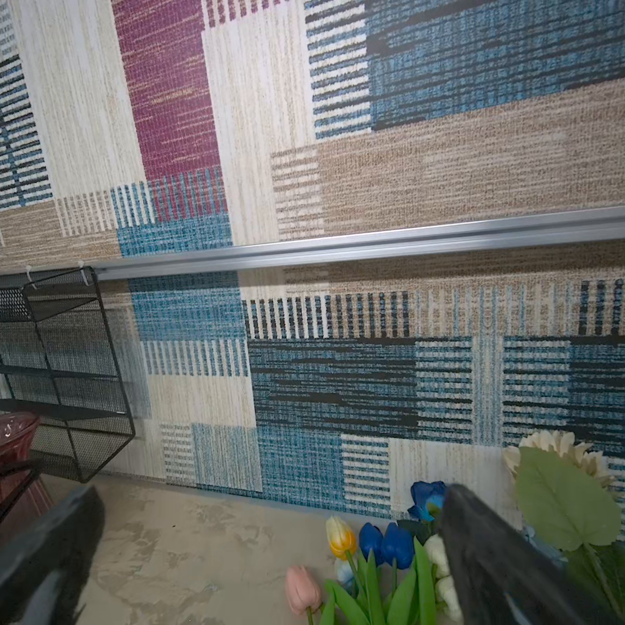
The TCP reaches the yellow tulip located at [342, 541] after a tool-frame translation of 3.5 in to the right, 12.9 in down and 7.5 in forward.
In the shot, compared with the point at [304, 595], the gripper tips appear higher.
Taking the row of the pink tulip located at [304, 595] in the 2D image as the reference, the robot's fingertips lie above it.
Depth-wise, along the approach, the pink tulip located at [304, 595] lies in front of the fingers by 6.0 in.
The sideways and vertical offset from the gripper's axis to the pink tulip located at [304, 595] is 1.6 in to the right and 13.9 in down.
